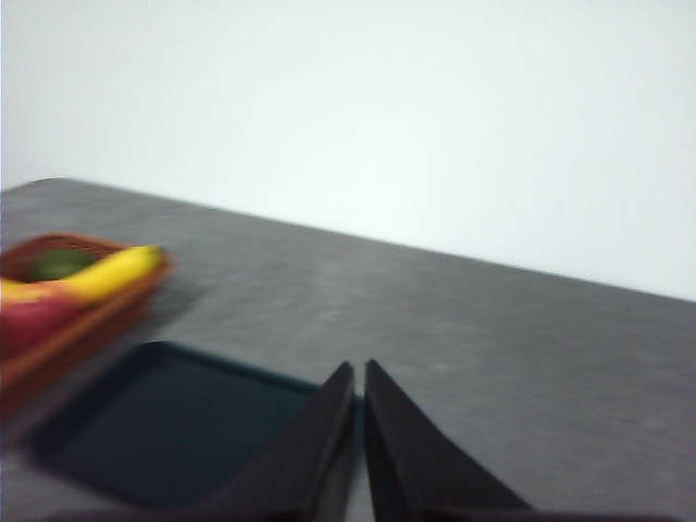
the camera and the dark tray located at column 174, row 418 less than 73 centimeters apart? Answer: Yes.
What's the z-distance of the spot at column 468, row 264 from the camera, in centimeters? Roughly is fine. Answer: It's roughly 75 centimeters from the lens.
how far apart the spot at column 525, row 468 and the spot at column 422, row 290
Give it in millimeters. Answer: Around 290 millimeters, point to point.
